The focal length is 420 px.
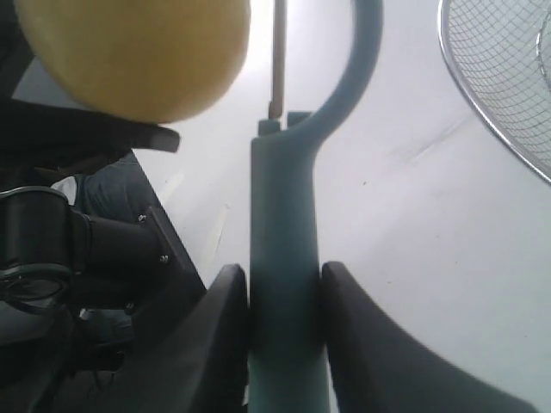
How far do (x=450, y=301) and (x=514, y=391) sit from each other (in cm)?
6.0

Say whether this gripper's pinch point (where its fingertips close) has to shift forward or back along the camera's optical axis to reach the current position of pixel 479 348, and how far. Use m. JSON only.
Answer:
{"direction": "forward", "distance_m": 0.148}

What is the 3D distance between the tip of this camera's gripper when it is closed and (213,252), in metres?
0.318

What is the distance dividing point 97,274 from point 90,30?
0.372 meters

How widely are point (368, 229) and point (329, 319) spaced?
24.7 centimetres

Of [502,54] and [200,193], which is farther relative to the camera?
[200,193]

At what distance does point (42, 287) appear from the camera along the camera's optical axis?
1.249ft

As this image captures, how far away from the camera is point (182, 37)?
0.095 metres

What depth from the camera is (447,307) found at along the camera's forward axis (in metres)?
0.286

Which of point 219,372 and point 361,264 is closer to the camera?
point 219,372

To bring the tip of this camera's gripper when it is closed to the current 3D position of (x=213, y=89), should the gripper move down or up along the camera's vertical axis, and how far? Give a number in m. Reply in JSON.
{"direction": "up", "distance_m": 0.057}

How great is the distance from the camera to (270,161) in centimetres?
11.4

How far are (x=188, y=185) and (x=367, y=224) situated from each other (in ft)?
0.754

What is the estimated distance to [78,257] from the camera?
1.292 feet

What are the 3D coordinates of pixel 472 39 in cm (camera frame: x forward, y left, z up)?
(32.8, -15.1, 11.4)

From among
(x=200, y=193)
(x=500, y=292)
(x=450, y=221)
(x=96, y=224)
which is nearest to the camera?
(x=500, y=292)

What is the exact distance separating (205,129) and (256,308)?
0.412 meters

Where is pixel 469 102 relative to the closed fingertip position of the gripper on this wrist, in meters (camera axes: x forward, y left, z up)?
(0.136, -0.117, 0.083)

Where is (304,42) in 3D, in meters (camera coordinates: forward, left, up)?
(0.438, -0.030, 0.150)

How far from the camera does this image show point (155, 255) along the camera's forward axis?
1.499 ft

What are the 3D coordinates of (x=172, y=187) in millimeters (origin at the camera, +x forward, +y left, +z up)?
(503, 121, 1)

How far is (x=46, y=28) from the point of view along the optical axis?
0.290ft

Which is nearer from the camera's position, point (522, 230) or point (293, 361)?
point (293, 361)

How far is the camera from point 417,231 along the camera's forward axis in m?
0.312

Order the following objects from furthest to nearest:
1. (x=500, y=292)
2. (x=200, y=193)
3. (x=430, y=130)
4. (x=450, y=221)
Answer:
1. (x=200, y=193)
2. (x=430, y=130)
3. (x=450, y=221)
4. (x=500, y=292)

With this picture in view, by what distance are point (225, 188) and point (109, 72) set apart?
13.97 inches

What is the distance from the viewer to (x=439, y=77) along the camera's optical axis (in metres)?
0.337
